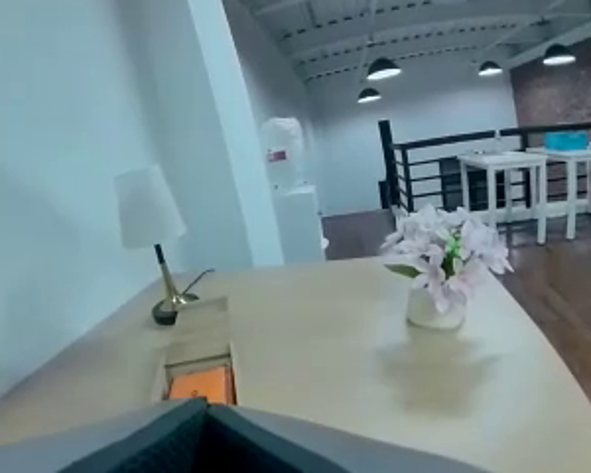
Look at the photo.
<question>What's the range from the camera to the surface at [50, 93]? (Unit: cm)</question>
<answer>60.6 cm</answer>
<question>Compared to the pack at [199, 383], how much farther from the lens is the surface at [282, 48]? (Unit: cm)</question>
<answer>404.1 cm</answer>
<question>what is distance of the surface at [16, 202] to the camera
(Unit: cm)</question>
<answer>49.8 cm</answer>
<question>Depth of the surface at [473, 345] from the viewer? (Unit: cm)</question>
<answer>45.0 cm</answer>
<question>Find the distance between the surface at [361, 182] and the camera. (Unit: cm)</question>
<answer>557.4 cm</answer>
<question>Give the depth of the surface at [373, 235] relative to the camera. (Unit: cm)</question>
<answer>369.6 cm</answer>
<question>how far is it the surface at [282, 48] to the pack at [199, 383]
(Unit: cm)</question>
<answer>513.3 cm</answer>
<question>How distant is the surface at [50, 93] from the surface at [91, 229]? (Unit: cm)</question>
<answer>42.1 cm</answer>
